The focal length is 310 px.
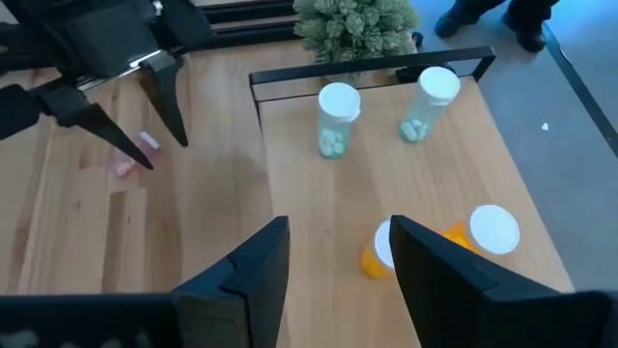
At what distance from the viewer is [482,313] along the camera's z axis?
5.8 cm

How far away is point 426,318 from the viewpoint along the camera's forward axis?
8.0cm

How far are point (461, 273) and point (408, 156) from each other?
0.631ft

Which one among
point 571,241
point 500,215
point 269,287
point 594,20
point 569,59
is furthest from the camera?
point 594,20

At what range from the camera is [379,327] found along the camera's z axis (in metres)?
0.199

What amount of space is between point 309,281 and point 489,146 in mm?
180

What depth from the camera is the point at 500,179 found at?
24.3 centimetres

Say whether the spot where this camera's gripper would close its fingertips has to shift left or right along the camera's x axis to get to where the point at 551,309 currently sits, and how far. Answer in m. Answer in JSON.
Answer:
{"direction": "right", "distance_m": 0.023}

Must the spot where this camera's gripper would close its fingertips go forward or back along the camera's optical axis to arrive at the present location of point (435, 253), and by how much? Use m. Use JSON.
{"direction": "back", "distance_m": 0.034}

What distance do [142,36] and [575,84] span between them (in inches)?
78.93

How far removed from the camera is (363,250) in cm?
21.4

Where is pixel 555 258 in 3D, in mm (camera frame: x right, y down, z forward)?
(170, 60, 220)

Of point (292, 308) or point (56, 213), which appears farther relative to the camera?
point (56, 213)

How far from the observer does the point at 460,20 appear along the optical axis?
5.247 feet

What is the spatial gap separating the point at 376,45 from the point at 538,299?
35.1cm

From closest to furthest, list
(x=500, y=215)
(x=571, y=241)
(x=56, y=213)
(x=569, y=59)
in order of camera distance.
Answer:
1. (x=500, y=215)
2. (x=56, y=213)
3. (x=571, y=241)
4. (x=569, y=59)

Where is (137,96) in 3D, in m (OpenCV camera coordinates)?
(-0.254, -0.111, 0.444)

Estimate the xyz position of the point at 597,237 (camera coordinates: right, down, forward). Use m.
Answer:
(1.137, 0.255, 1.250)

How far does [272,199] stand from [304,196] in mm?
24

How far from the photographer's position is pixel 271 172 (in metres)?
0.241

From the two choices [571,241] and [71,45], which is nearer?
[71,45]

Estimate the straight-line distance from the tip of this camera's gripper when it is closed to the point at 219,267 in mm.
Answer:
51

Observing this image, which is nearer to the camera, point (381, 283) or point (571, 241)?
point (381, 283)

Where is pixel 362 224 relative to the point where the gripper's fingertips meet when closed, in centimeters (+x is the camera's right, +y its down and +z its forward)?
(2.4, 1.8, 11.7)

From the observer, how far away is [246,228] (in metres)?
0.372

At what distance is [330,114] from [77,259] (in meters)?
0.348

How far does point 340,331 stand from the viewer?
198 mm
